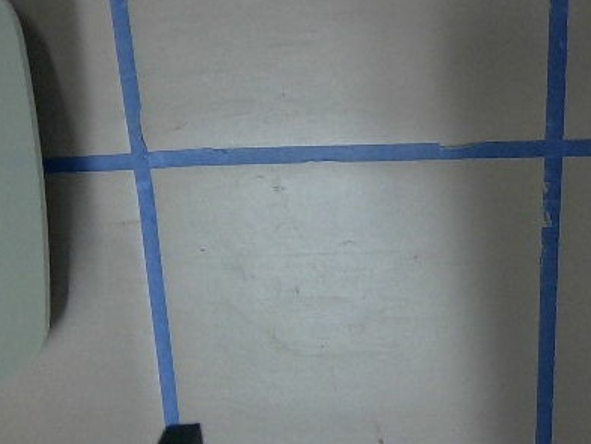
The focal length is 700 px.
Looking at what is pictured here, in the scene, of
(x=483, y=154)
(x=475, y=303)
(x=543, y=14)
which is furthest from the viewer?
(x=475, y=303)

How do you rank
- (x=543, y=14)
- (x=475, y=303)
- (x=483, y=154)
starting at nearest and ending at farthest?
(x=543, y=14) < (x=483, y=154) < (x=475, y=303)

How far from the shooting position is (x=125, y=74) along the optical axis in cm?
41.1

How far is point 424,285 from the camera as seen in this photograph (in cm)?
41.9

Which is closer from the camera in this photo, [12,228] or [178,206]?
[12,228]

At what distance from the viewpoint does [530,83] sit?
373mm

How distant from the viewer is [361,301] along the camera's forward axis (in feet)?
1.409

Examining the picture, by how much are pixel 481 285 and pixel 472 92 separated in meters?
0.116

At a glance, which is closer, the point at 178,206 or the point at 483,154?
the point at 483,154

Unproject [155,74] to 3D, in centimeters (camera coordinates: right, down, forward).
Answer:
(-8.1, -8.5, 40.8)

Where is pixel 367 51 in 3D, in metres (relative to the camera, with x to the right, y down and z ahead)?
(0.040, -0.095, 0.383)

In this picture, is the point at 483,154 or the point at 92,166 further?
the point at 92,166

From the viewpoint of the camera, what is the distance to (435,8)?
1.213ft

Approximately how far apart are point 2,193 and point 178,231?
100mm

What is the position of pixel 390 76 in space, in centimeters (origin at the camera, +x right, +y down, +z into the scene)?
(5.3, -8.2, 38.5)

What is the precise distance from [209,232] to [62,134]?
0.105 meters

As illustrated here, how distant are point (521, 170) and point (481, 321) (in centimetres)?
9.6

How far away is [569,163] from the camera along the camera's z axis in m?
0.383

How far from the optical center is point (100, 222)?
17.45 inches

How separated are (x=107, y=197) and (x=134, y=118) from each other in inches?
2.12

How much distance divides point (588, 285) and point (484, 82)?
0.137 m

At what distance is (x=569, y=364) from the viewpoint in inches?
16.55

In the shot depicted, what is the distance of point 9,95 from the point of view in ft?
1.265
